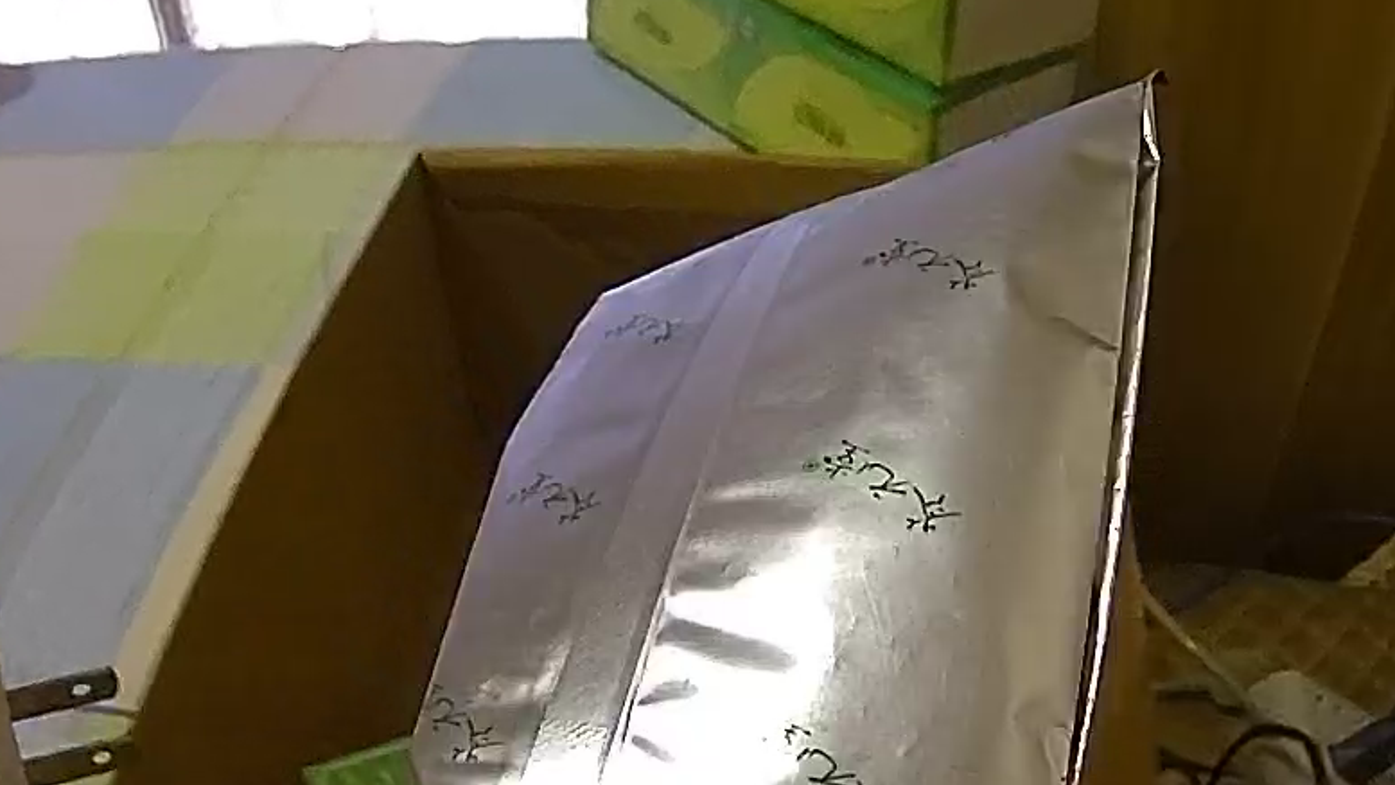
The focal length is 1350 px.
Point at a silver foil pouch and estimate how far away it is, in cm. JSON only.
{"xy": [753, 726], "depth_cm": 11.2}
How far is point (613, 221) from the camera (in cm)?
42.7
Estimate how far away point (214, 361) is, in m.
0.548
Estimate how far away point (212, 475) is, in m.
0.502
